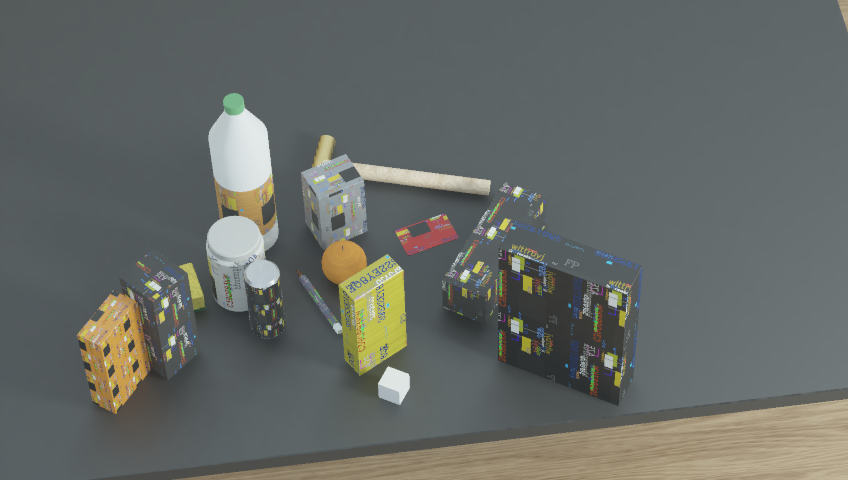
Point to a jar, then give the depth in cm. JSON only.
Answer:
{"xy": [232, 259], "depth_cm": 345.7}

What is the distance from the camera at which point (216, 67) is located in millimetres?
3874

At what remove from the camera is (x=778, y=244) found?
3.618m

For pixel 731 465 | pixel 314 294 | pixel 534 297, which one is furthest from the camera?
pixel 731 465

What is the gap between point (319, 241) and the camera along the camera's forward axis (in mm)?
3630

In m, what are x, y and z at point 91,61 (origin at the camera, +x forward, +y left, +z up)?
(3.888, 0.554, 0.297)

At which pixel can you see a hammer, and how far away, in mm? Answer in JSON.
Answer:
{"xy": [404, 174], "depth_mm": 3689}

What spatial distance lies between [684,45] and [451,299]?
0.670 m

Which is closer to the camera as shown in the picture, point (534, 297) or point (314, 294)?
point (534, 297)

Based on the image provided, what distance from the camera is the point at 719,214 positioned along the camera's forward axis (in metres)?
3.657

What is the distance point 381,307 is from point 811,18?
0.998 metres

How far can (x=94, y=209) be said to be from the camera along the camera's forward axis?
369.1 centimetres

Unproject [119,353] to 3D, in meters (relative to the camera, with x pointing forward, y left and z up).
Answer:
(3.377, 0.441, -0.164)

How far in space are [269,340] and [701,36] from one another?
36.52 inches

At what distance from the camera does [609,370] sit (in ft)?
11.085

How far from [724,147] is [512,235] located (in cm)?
59.2

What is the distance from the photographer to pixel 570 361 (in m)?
3.407

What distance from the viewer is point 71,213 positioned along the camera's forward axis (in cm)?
368.7

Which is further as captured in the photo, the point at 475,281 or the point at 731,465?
the point at 731,465
